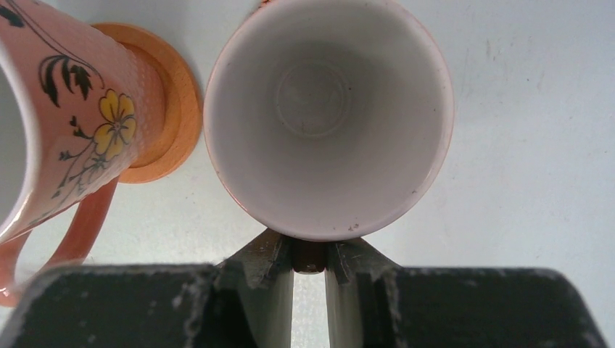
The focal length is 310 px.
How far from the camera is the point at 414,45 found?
3.21 inches

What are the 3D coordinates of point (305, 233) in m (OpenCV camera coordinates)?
(-0.001, 0.017, 0.087)

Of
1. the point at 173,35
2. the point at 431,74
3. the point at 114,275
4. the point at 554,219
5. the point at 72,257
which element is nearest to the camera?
the point at 114,275

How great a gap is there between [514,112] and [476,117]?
0.022 metres

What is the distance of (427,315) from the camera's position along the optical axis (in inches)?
1.23

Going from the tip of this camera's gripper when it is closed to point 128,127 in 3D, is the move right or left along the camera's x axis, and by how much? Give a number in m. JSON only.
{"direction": "left", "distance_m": 0.069}

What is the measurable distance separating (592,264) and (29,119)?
0.296 metres

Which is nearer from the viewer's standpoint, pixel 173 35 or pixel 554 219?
pixel 173 35

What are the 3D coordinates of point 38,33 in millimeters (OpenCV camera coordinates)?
(-73, -38, 83)

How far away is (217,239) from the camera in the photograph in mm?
204

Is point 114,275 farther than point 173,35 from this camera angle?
No

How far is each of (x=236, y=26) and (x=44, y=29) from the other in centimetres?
10.0

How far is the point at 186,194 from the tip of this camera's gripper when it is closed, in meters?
0.091

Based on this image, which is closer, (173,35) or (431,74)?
(431,74)

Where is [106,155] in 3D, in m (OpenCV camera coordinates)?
(-0.071, -0.007, 0.108)

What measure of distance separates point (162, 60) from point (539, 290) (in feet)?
0.622

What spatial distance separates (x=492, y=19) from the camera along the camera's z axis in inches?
6.65

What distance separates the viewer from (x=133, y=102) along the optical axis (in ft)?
0.408

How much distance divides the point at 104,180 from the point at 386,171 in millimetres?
105

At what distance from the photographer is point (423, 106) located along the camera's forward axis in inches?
3.48

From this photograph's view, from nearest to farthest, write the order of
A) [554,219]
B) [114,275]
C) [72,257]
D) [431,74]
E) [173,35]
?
[114,275], [431,74], [72,257], [173,35], [554,219]

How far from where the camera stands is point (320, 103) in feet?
0.442

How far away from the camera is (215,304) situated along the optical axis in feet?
0.125

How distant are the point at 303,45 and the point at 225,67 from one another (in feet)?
0.112

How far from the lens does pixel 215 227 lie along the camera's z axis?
20.2 centimetres

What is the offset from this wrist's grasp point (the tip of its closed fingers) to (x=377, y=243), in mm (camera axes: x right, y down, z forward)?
(44, 27, 54)

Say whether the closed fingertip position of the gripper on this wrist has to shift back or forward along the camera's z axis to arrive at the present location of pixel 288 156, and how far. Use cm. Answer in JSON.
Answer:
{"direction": "back", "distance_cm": 3.1}
